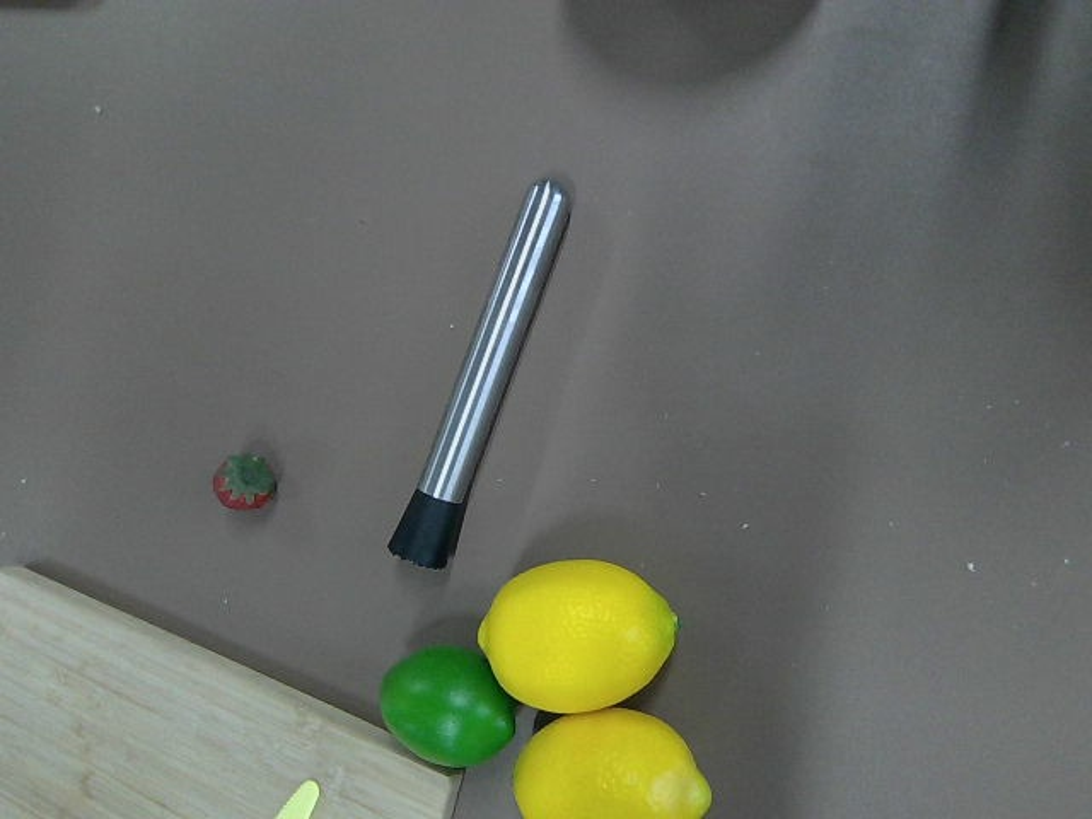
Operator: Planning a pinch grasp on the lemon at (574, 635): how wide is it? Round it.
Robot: 8 cm.
